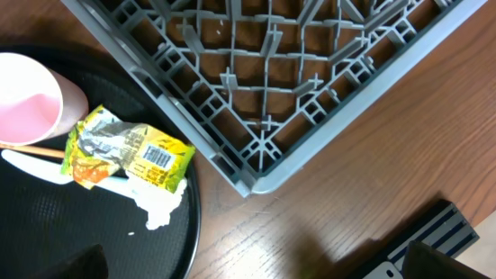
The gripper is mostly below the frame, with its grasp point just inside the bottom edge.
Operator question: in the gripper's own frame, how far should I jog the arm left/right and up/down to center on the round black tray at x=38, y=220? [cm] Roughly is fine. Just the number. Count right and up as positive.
[-26, -13]
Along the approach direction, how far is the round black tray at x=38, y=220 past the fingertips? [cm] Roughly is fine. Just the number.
21
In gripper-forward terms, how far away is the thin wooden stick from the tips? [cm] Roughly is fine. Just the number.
23
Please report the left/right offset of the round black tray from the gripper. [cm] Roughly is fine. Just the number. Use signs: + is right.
-26
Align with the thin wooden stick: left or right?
left
